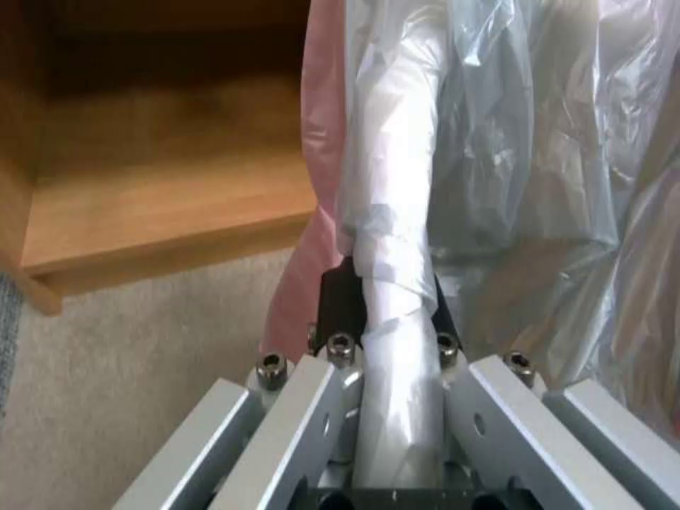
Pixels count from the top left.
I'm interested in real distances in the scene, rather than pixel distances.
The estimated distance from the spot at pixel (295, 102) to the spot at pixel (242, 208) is 6.4 in.
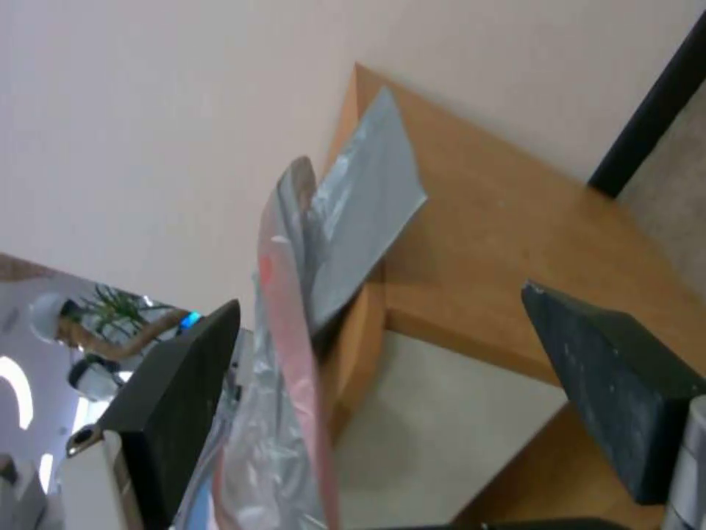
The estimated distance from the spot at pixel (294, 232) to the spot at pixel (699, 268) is 19.9 in.
